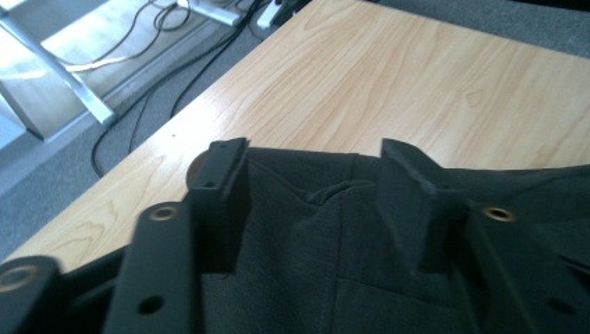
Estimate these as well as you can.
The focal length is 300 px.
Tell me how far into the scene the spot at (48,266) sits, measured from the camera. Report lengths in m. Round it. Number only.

0.06

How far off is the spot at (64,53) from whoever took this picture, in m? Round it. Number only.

1.58

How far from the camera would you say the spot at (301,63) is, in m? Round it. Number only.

0.29

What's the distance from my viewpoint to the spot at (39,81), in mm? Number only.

1473

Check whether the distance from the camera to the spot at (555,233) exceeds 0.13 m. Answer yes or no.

yes

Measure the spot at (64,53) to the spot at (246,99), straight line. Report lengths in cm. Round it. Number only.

183

